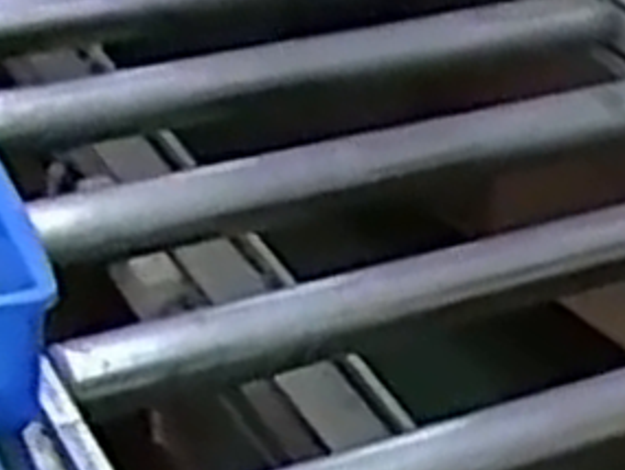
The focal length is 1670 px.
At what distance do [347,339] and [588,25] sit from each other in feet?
1.735

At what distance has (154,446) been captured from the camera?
1.396m

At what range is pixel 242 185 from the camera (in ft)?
3.771

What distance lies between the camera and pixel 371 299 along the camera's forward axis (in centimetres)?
102.7

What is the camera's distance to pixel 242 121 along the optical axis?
4.473ft

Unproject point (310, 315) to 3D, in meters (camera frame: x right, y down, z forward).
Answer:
(-0.001, 0.048, 1.006)

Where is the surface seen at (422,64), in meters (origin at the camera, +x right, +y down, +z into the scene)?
(0.093, -0.143, 1.420)

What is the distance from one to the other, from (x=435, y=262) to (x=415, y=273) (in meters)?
0.016

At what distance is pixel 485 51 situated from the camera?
4.716ft

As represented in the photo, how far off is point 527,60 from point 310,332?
1.833 feet

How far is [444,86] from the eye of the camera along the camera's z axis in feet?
4.747

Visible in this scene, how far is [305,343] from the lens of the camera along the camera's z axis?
1011 mm

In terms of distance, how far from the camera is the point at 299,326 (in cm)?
100.1

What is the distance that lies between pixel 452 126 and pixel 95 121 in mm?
265

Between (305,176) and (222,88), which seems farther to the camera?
(222,88)

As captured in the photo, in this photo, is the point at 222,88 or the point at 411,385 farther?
the point at 222,88

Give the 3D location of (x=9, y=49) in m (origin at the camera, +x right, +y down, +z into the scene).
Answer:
(-0.235, -0.144, 1.326)

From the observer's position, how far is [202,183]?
1135 millimetres

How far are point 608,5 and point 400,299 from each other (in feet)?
1.750

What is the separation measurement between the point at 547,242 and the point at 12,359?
41.3cm

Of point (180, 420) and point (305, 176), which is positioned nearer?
point (305, 176)
